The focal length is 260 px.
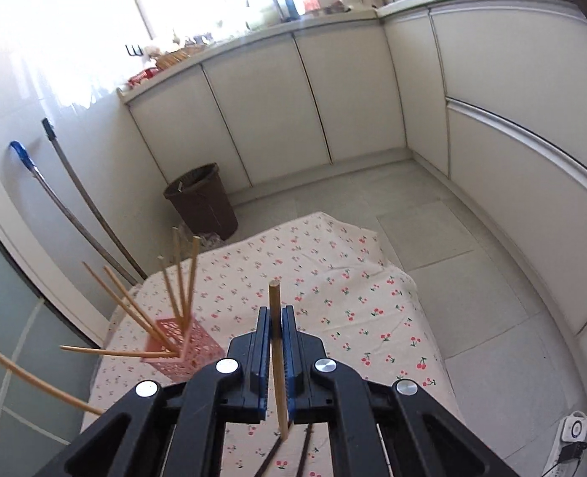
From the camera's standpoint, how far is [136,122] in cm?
97.9

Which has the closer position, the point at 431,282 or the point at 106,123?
the point at 431,282

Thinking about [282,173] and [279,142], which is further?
[282,173]

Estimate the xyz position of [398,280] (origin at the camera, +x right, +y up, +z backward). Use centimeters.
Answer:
(17.5, -6.7, -40.3)

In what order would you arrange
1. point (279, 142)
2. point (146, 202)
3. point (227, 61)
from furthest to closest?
point (279, 142), point (146, 202), point (227, 61)

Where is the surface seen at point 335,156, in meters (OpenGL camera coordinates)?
(0.205, 0.395, -1.200)

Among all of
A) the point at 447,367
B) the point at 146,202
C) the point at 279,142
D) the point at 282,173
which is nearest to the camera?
the point at 447,367

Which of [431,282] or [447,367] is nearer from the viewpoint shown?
[447,367]

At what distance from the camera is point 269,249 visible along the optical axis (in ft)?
1.759

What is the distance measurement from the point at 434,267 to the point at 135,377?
80.8cm

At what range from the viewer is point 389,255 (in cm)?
79.0

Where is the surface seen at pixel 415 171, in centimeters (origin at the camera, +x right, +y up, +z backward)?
(59.8, 32.8, -113.7)

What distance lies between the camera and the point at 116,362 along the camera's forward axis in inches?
15.67

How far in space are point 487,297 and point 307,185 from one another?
97.5 centimetres

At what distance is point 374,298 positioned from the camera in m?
0.381

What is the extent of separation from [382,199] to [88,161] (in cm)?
114.8

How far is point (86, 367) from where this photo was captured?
39.5 centimetres

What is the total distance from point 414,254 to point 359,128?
66.7 cm

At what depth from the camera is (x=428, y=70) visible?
0.687 meters

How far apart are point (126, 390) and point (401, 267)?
76.9 cm

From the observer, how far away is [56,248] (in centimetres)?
47.9

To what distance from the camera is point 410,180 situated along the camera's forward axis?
3.571 ft

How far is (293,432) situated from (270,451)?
3.9cm
